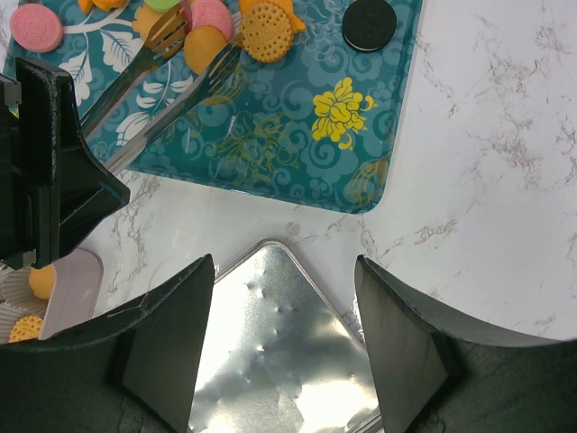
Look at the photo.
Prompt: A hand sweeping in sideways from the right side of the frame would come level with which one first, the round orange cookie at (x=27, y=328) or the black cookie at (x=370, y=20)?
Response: the black cookie

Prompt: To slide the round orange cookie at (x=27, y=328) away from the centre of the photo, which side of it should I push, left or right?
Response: right

